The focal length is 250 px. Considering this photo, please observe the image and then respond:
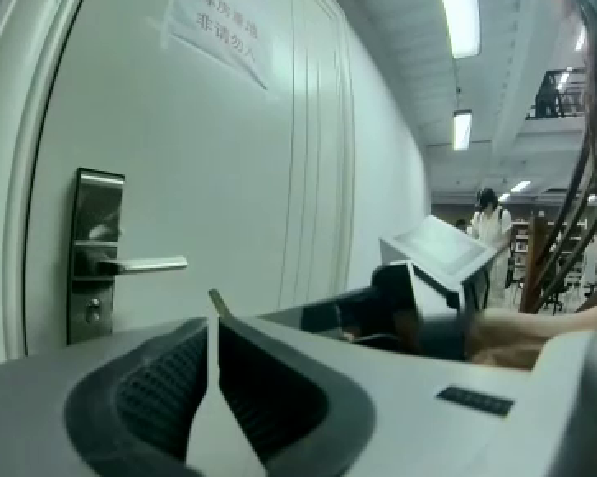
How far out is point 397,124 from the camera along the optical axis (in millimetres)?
1849

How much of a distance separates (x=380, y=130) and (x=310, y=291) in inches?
43.76

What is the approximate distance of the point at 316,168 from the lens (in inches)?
29.82

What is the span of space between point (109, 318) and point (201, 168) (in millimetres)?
292

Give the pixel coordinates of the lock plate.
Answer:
[97,259]

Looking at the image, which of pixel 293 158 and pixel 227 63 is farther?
pixel 293 158

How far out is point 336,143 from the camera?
867mm

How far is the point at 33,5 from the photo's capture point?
0.345 ft

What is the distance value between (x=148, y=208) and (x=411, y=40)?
2204 millimetres

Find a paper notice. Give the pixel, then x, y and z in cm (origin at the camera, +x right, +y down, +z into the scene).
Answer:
(217, 27), at (-13.5, -43.6, 38.4)

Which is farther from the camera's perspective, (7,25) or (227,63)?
(227,63)

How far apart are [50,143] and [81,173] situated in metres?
0.058

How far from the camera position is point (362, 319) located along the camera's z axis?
16.7 cm

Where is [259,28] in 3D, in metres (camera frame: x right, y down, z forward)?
(-0.061, -0.518, 0.490)

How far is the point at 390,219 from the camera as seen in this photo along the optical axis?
1.708 meters

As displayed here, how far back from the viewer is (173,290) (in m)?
0.384

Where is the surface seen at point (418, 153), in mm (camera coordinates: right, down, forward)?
(1461, -940, 2907)

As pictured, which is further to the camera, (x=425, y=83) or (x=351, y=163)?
(x=425, y=83)

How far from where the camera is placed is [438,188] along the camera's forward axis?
13.696ft
